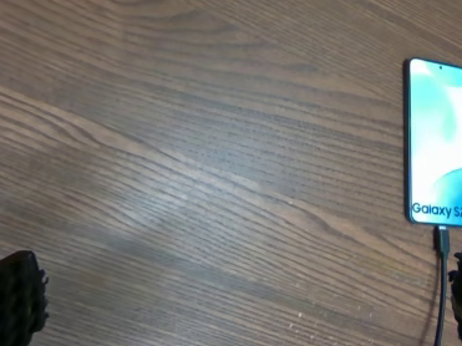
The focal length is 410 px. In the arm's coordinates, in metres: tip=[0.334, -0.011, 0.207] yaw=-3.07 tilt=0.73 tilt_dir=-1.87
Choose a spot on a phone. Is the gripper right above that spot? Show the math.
Phone: pixel (440, 117)
Spot straight below the gripper: (144, 237)
Gap right in the picture ~ 0.269 m
Gap up in the picture ~ 0.111 m
Picture right, in the arm's axes = (cos(yaw), sin(yaw)) = (cos(-3.07), sin(-3.07)) = (-0.997, -0.072)
Picture up, in the arm's axes = (-sin(yaw), cos(yaw)) = (0.072, -0.997)
Move = gap right * picture right + gap up * picture up = 0.269 * (-0.997, -0.072) + 0.111 * (0.072, -0.997) = (-0.260, -0.130) m
Goal = tip + move = (0.334, -0.011) + (-0.260, -0.130) = (0.074, -0.141) m
Length of the move = sqrt((-0.260)**2 + (-0.130)**2) = 0.291 m
Lined up (within 0.02 m)? 0.291 >= 0.02, so no
